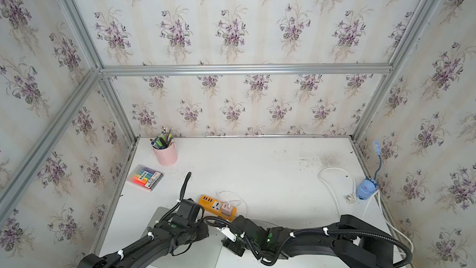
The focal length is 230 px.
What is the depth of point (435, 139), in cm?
80.3
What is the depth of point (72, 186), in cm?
81.7
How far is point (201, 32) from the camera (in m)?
0.88
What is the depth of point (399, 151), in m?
0.98
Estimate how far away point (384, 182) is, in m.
1.05
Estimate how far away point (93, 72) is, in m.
0.90
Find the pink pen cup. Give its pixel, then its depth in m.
(168, 156), 1.062 m
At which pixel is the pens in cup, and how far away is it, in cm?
(162, 142), 102.2 cm
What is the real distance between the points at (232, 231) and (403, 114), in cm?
82.4
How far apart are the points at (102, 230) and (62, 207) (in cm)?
22.1
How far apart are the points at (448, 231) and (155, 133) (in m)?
1.26
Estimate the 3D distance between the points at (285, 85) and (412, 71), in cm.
48.0
